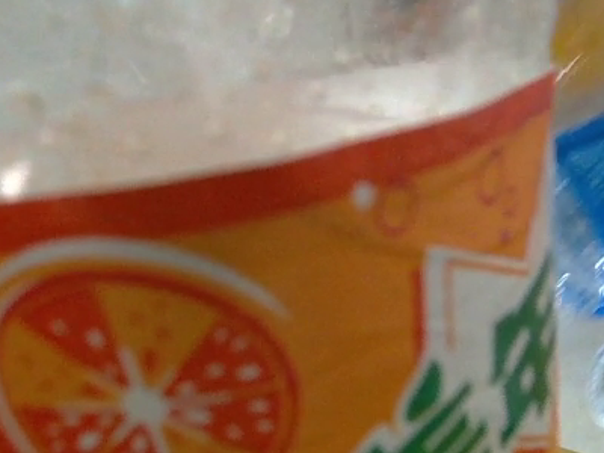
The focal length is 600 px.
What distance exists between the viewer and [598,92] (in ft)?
0.830

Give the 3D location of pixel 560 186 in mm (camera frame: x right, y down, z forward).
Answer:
(81, -12, 194)

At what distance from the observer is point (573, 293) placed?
0.207 metres

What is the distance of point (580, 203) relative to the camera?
7.43 inches

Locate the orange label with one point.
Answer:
[198, 375]

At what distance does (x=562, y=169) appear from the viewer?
0.639 feet

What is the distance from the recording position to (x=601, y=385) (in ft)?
0.716

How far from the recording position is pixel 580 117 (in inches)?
9.85

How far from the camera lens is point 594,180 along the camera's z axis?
190mm

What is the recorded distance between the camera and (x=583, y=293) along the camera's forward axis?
0.659 feet
